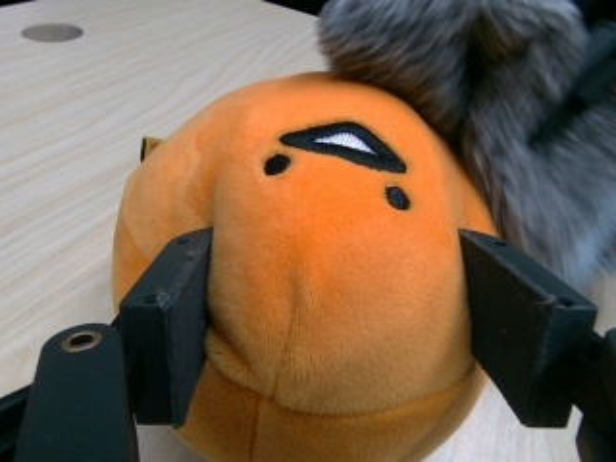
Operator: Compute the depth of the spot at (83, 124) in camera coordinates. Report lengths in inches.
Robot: It's 10.6 inches away.
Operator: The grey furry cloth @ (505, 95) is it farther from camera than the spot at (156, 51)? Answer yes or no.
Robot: No.
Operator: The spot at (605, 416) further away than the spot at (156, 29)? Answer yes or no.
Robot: No.
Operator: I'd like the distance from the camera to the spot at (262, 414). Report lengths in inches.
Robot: Looks like 3.0 inches.
